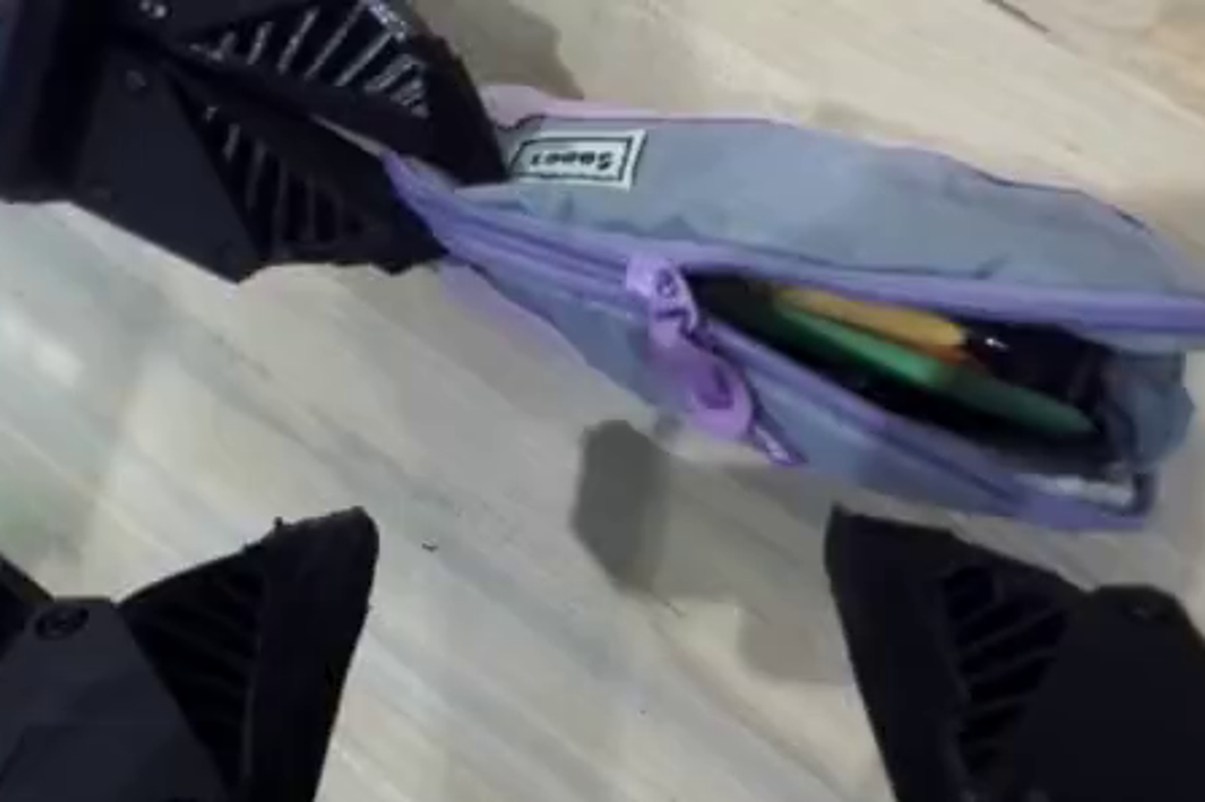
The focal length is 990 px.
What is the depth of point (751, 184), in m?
0.240
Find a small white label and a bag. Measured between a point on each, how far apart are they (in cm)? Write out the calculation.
Small white label: at (587, 157), depth ≈ 26.4 cm
Bag: at (646, 205), depth ≈ 23.6 cm
Gap across the image ≈ 2.5 cm
Depth gap = 26.4 - 23.6 = 2.8 cm
Distance = sqrt(gap across the image^2 + depth gap^2) = sqrt(2.5^2 + 2.8^2) = 3.8 cm
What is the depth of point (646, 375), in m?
0.240
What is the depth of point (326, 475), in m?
0.376
